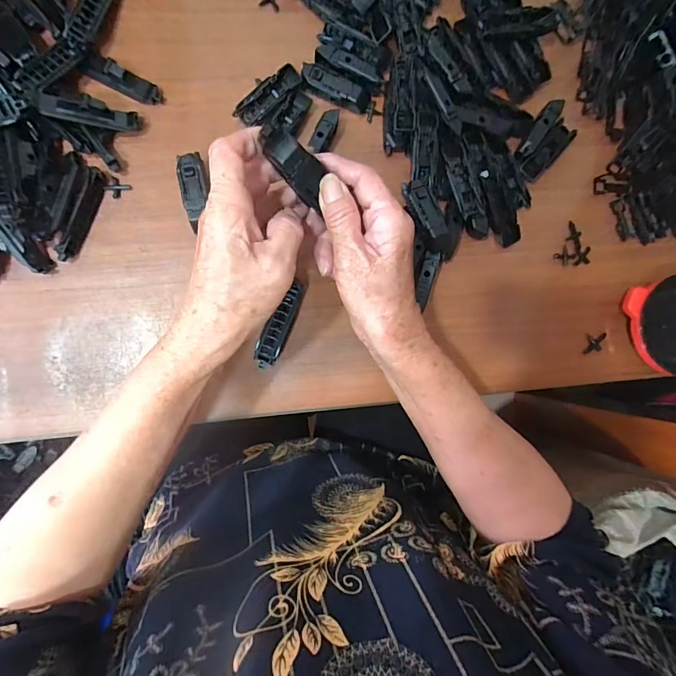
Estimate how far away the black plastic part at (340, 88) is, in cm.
37.0
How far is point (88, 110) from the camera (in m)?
0.330
